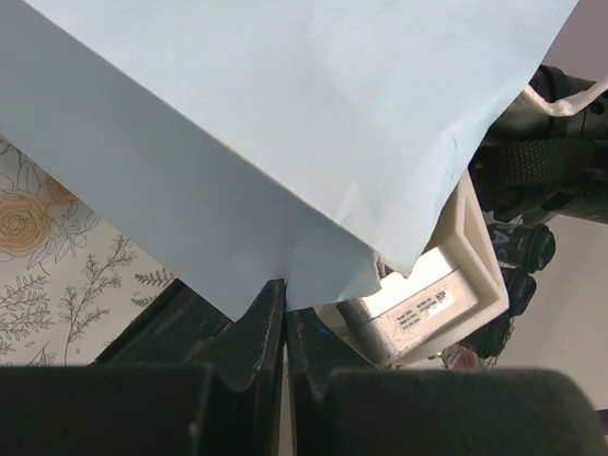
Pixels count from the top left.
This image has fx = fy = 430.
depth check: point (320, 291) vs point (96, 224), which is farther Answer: point (96, 224)
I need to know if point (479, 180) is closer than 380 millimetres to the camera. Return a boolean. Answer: True
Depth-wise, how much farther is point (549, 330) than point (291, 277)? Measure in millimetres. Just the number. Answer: 1236
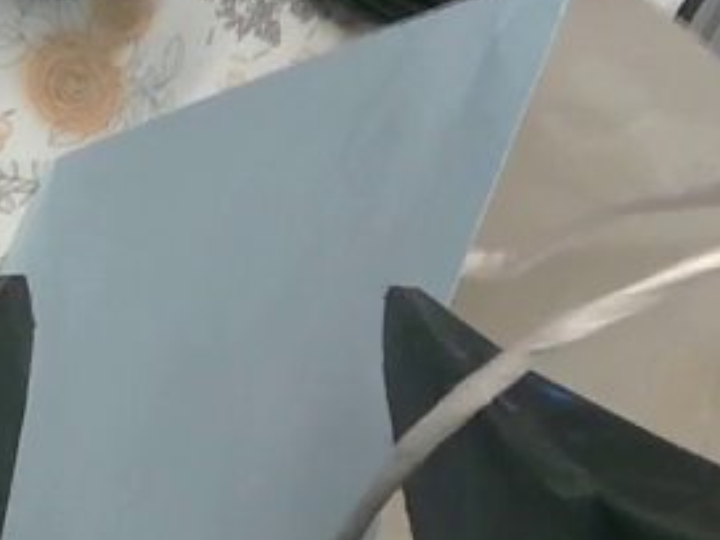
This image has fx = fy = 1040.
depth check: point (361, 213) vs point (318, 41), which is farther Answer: point (318, 41)
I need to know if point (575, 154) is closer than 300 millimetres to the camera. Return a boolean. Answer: True
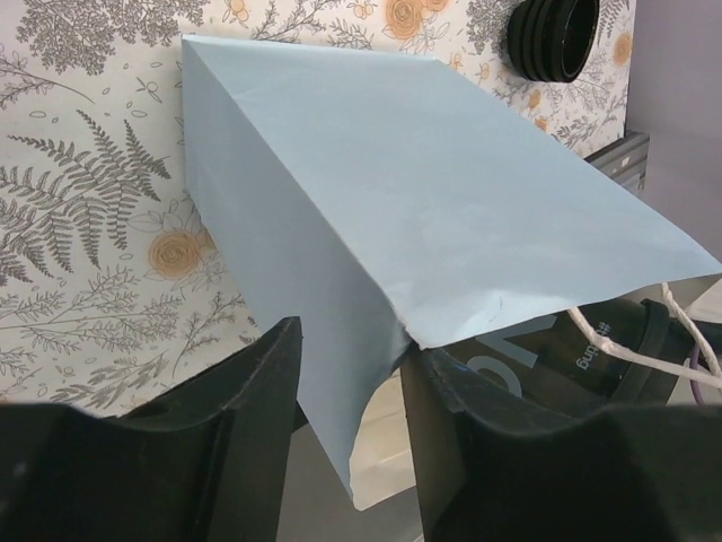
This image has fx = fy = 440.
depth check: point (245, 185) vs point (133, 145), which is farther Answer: point (133, 145)
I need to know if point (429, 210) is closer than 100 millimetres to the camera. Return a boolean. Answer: False
